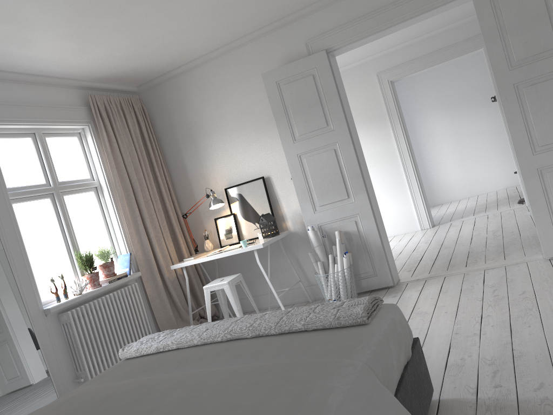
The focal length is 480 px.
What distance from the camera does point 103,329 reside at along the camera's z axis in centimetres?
414

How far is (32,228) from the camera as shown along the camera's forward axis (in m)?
4.06

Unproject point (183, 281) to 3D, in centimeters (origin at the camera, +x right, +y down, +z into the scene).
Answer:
(-100, 81, 515)

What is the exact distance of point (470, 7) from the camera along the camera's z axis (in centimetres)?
623

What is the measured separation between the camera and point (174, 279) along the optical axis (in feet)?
16.6

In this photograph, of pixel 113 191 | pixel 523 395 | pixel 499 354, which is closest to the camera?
pixel 523 395

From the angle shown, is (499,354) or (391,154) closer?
(499,354)

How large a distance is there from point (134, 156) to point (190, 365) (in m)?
3.33

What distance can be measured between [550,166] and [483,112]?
594 centimetres

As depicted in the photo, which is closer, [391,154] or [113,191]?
[113,191]

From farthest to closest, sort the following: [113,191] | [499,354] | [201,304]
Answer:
[201,304], [113,191], [499,354]

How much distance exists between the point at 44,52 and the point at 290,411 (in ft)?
11.8

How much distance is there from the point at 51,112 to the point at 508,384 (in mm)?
4134

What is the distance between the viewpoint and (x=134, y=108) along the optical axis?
5281 mm

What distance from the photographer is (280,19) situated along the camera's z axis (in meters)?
4.63

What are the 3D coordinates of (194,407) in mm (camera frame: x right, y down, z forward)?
(-263, 647, 1541)

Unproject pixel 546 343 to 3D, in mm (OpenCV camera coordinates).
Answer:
(1446, 740, 2566)

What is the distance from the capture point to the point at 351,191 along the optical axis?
4594 millimetres

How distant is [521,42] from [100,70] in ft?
12.3

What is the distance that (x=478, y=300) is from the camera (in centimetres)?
355

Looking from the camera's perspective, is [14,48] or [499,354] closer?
[499,354]

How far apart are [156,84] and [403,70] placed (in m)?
3.78

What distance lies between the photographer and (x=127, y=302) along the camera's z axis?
4.44m
